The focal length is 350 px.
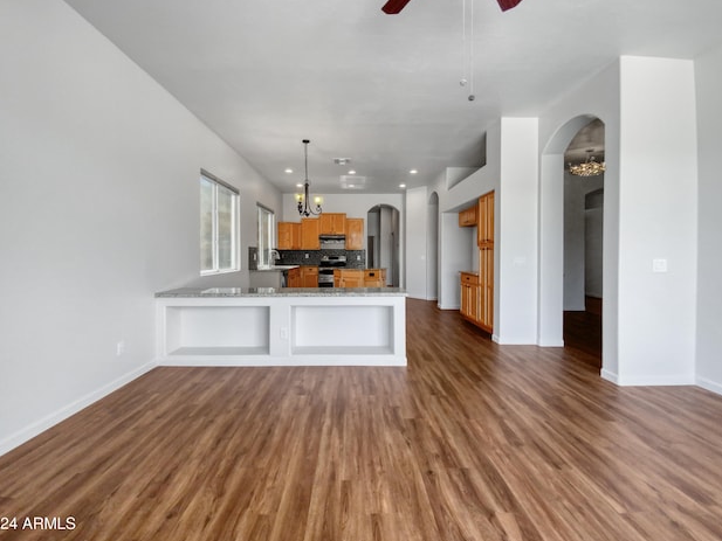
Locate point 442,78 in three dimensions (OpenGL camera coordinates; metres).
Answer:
(0.80, 1.88, -3.38)

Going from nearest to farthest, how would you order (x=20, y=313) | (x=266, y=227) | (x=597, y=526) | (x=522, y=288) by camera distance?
(x=597, y=526) < (x=20, y=313) < (x=522, y=288) < (x=266, y=227)

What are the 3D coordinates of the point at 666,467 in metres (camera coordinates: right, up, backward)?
(1.65, -1.07, -1.90)

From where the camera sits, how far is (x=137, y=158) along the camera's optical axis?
10.4ft

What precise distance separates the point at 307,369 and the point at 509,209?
10.5 ft

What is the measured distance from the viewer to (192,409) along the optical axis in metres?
2.59

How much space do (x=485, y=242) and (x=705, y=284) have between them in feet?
8.06

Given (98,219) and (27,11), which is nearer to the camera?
(27,11)

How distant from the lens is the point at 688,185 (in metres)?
3.15

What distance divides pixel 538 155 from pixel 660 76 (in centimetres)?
139

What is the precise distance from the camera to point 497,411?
8.46 ft

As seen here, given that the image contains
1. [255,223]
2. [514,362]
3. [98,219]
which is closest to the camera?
[98,219]

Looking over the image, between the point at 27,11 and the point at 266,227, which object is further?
the point at 266,227

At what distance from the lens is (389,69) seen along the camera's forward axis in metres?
3.20

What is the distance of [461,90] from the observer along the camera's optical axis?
12.0ft

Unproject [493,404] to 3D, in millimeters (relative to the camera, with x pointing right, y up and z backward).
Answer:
(1023, -1043, -2705)

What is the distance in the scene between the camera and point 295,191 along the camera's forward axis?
8.91m

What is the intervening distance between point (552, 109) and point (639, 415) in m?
3.34

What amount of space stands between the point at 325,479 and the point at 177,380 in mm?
2106

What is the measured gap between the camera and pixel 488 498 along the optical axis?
1.64m

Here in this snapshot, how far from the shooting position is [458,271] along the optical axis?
293 inches

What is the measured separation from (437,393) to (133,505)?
2.16m

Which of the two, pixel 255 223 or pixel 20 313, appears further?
pixel 255 223
